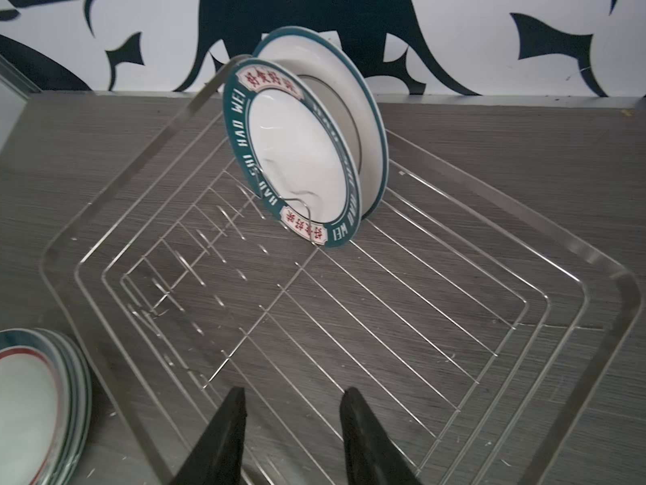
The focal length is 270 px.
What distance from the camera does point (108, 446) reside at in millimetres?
287

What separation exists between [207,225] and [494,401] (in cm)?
37.7

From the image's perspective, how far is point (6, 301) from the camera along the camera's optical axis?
0.353 m

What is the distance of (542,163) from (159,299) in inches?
19.84

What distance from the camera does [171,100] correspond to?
444mm

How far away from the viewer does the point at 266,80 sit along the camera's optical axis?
0.219 metres

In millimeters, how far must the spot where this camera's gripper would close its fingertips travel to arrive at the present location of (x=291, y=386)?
226

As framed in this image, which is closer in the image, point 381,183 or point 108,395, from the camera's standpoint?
point 381,183

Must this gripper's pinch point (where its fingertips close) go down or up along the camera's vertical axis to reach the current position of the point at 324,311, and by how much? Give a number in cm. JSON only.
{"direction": "down", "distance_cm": 2.4}

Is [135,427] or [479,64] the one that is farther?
[479,64]

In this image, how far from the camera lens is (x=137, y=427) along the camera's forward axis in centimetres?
29.1

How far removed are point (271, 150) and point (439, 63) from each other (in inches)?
10.65

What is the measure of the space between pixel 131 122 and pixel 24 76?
1.000 ft

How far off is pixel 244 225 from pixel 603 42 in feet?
1.532

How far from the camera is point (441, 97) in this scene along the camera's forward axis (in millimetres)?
424

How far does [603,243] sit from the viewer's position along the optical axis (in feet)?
1.058

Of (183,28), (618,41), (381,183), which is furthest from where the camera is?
(183,28)

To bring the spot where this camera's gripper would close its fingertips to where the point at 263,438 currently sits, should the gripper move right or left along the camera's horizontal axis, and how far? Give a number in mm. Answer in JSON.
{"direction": "left", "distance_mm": 53}

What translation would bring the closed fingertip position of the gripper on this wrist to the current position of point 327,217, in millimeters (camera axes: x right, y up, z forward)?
(14, 75, 192)

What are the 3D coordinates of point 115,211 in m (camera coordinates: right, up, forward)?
(-0.319, 0.044, 0.387)

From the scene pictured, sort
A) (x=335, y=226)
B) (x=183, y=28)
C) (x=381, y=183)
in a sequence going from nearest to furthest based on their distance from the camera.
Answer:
(x=381, y=183) < (x=335, y=226) < (x=183, y=28)

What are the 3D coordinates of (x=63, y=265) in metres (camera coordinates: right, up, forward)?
(-0.384, -0.032, 0.364)

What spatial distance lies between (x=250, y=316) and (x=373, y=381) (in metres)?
0.153

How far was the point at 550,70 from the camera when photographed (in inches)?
14.97

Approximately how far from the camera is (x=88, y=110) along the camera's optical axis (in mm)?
456

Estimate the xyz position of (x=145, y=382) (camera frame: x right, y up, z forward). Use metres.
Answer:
(-0.213, -0.157, 0.304)

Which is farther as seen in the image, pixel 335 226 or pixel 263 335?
pixel 263 335
